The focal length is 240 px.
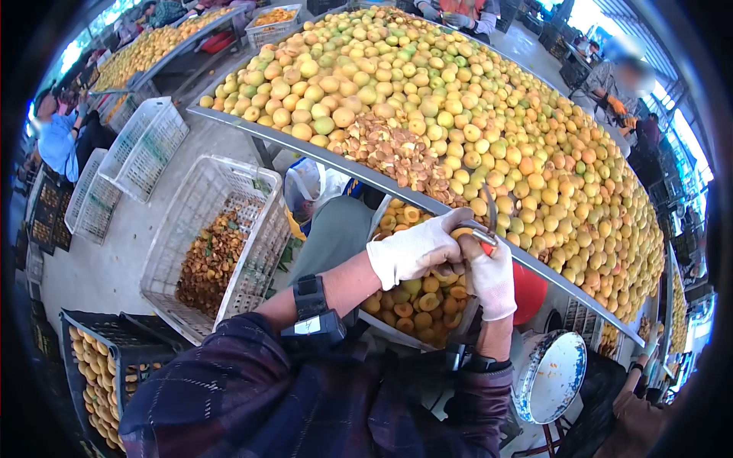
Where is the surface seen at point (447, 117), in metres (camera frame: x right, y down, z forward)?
(0.200, -0.282, 0.499)

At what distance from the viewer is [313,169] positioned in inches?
31.49

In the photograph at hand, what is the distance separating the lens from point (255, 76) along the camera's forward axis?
1.495ft

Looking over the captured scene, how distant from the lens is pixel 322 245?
0.396m

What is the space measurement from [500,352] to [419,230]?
20.0 cm

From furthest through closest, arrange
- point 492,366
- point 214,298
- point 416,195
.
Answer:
1. point 214,298
2. point 416,195
3. point 492,366

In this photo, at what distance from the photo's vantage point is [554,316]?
77.5 cm

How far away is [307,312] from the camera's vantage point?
0.255m

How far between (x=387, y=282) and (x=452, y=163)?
0.342 meters

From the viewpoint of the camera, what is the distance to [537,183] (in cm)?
46.8

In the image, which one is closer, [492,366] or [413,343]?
[492,366]

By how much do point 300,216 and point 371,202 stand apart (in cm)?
27.2

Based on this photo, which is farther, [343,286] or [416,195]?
[416,195]

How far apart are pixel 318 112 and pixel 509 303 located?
50.5 cm

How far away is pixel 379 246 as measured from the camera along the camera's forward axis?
0.270 m

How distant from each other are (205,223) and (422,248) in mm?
857

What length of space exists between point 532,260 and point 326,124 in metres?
0.540

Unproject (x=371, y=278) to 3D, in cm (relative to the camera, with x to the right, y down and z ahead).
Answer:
(0.7, 5.4, 27.3)

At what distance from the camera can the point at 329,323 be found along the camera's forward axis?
0.743 ft

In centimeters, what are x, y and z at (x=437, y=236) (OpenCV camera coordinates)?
(8.3, 0.5, 26.5)

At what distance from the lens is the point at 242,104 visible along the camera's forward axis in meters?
0.465

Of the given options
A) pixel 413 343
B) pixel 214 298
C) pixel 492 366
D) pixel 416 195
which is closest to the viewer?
pixel 492 366

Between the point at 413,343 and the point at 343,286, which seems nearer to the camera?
the point at 343,286
